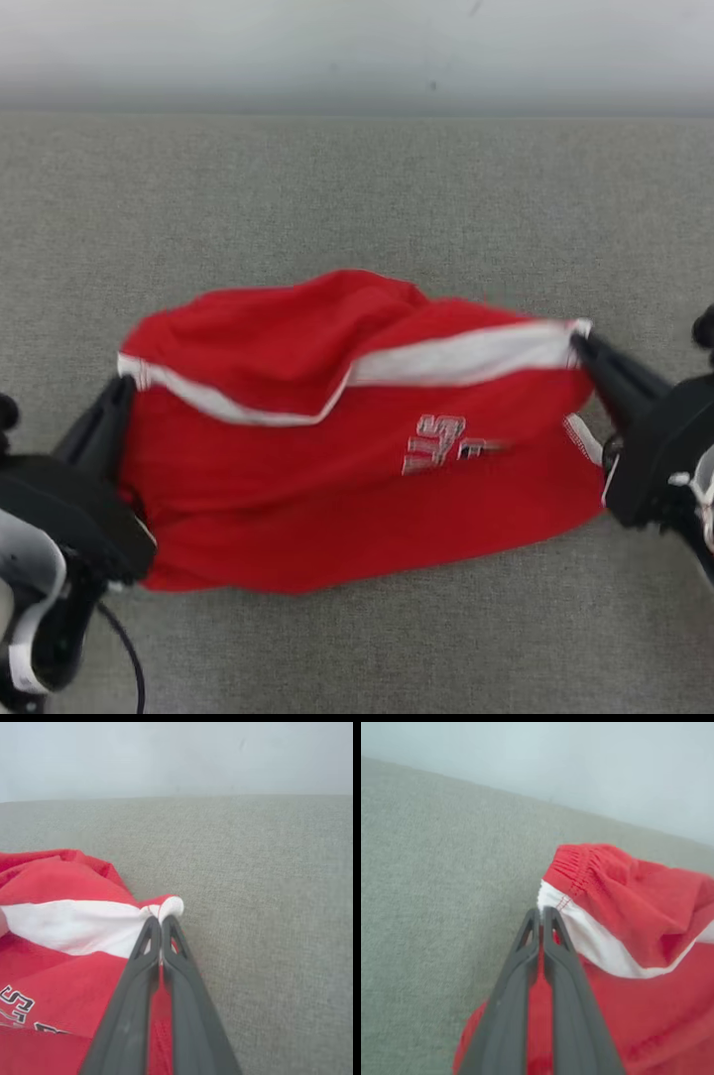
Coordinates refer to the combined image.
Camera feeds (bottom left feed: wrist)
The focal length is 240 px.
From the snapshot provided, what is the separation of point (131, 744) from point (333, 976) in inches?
18.91

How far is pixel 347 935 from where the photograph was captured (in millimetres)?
164

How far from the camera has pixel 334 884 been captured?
0.19 metres

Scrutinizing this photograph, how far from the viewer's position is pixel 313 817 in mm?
246

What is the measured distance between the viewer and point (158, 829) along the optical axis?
28.6 centimetres

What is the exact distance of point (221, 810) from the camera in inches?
11.33

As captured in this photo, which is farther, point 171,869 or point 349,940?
point 171,869

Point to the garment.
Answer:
(3,937)

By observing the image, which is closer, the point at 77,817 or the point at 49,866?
the point at 49,866

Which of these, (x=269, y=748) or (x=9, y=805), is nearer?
(x=269, y=748)

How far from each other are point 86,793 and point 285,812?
1.534 feet

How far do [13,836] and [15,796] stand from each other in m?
0.40

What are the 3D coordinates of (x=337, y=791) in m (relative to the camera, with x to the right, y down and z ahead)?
(0.253, -0.168, 0.391)

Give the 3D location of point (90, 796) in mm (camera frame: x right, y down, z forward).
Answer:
(-201, -236, 571)

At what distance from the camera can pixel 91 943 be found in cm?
16.2

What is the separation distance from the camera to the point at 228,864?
22.6cm

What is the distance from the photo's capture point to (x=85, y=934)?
0.530 ft

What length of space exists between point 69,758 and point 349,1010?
61.3cm
